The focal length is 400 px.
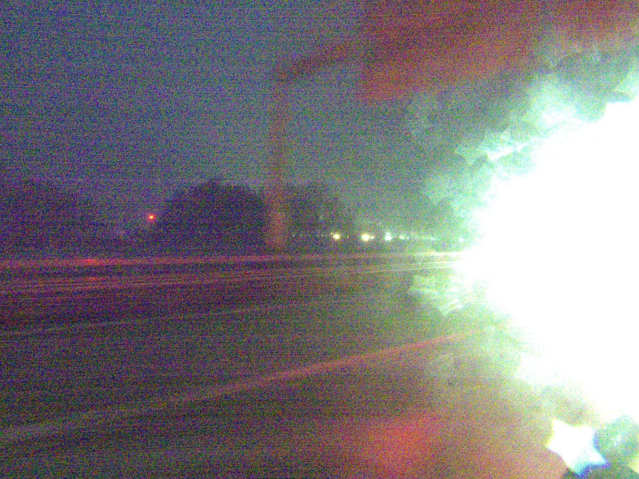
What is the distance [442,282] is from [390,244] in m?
2.84

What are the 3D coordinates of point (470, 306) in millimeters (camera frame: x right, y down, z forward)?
(3566, 1529, 9694)

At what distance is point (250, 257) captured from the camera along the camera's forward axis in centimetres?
1158

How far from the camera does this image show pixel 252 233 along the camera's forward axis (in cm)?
1334

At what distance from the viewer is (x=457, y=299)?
35.4 ft

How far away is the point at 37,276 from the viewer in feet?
28.7

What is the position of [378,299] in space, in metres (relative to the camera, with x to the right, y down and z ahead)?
(1.60, 1.55, 10.90)

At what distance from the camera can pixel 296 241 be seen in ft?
40.9

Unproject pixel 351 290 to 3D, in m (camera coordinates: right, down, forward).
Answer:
(1.08, 1.65, 13.54)

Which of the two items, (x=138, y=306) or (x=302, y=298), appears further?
(x=302, y=298)

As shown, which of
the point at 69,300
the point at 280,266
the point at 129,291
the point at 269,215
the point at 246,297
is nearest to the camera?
the point at 69,300

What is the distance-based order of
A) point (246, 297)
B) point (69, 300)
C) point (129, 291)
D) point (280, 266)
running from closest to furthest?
point (69, 300)
point (129, 291)
point (246, 297)
point (280, 266)

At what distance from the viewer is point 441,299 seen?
1096cm

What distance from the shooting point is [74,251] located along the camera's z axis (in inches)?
356

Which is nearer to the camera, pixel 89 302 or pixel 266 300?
pixel 89 302

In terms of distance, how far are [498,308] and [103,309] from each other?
29.5 feet

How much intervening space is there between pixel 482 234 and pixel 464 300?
39360mm

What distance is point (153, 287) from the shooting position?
9848 millimetres

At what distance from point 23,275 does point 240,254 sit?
540 cm

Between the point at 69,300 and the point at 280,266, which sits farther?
the point at 280,266

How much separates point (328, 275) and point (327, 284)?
0.87m

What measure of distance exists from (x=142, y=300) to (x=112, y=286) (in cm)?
76

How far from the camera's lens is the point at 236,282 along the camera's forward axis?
11.4 meters
